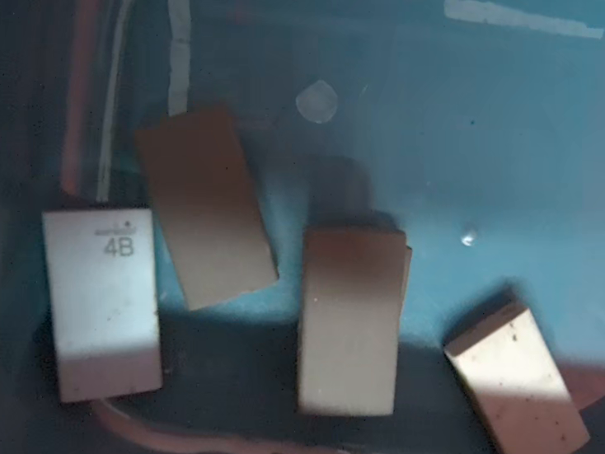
**Can you estimate how wide the white eraser seen at x=96, y=242 actually is?
A) 0.9 in B) 2.0 in**
A)

**how long the white eraser seen at x=96, y=242 in real life
A) 1.7 in B) 3.3 in C) 6.1 in D) 0.9 in**
A)

**Estimate how far from the lens the white eraser seen at x=96, y=242 is.
A) 10.9 in B) 22.9 in C) 5.2 in**
C)

